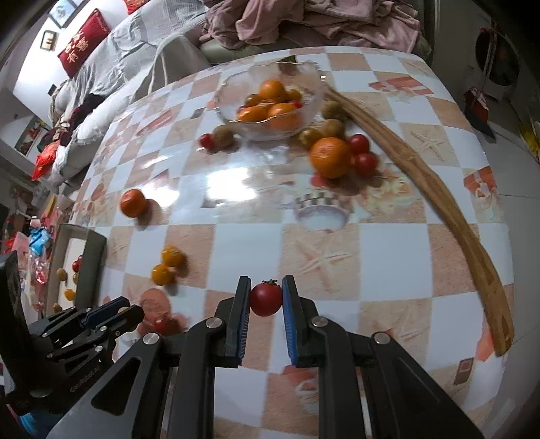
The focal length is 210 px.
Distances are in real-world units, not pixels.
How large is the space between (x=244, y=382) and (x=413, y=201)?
21.4 centimetres

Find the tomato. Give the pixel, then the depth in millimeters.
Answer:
(266,299), 103 millimeters

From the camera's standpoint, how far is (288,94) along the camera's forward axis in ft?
0.678

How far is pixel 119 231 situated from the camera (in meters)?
0.245

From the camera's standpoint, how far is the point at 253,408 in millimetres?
128

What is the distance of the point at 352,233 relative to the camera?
0.519ft

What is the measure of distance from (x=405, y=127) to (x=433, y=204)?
100mm

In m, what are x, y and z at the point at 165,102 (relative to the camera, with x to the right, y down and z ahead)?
(-0.209, -0.270, 0.340)

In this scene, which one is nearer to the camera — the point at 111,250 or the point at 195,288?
the point at 195,288

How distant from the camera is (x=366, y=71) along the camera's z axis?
0.712 feet

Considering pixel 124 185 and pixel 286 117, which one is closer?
pixel 286 117

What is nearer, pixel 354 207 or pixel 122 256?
pixel 354 207

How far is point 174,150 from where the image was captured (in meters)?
0.263

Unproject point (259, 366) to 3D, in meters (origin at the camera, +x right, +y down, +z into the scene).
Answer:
(-0.005, 0.109, 0.142)

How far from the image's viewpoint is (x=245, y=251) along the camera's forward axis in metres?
0.180

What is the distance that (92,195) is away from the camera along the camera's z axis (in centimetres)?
31.7

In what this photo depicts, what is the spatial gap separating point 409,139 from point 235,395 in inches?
11.86

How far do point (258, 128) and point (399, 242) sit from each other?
0.524 feet
